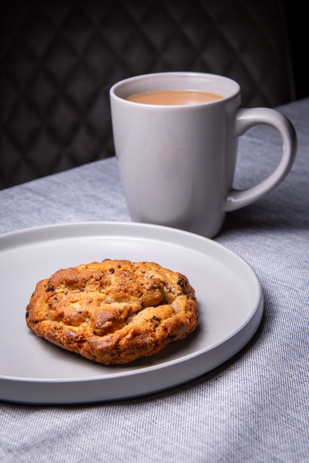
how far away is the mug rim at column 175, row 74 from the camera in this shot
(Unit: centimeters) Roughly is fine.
Approximately 53 cm.
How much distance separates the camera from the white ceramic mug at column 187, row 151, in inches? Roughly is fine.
Approximately 19 in.
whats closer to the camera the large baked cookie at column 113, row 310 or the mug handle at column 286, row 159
The large baked cookie.
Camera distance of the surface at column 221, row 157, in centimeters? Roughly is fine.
Approximately 48 cm.
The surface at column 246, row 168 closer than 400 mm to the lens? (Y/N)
N.
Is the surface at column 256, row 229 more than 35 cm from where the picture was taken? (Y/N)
Y.
